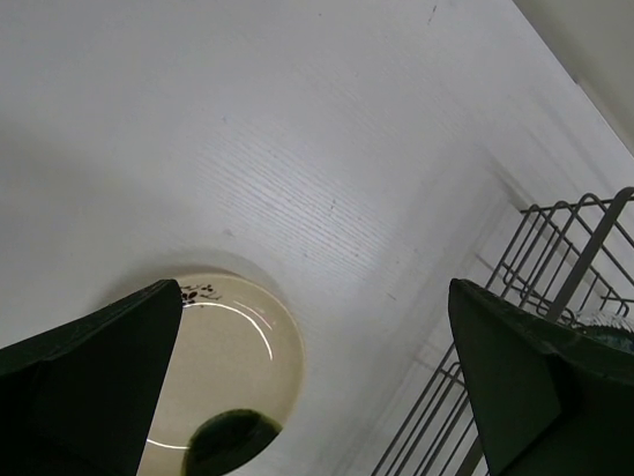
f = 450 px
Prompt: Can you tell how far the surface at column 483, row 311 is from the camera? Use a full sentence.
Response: Measured from the camera, the surface at column 483, row 311 is 11.2 cm away.

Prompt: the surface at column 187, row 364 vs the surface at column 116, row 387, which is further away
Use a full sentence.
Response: Between the surface at column 187, row 364 and the surface at column 116, row 387, the one lying at greater depth is the surface at column 187, row 364.

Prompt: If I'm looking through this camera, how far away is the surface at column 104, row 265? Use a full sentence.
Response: Measured from the camera, the surface at column 104, row 265 is 28.3 cm away.

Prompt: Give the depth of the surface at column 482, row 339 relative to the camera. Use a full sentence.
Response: Along the camera's viewing axis, the surface at column 482, row 339 is 11.3 cm out.

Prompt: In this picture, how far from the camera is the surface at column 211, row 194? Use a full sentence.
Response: The distance between the camera and the surface at column 211, row 194 comes out to 30.3 cm.

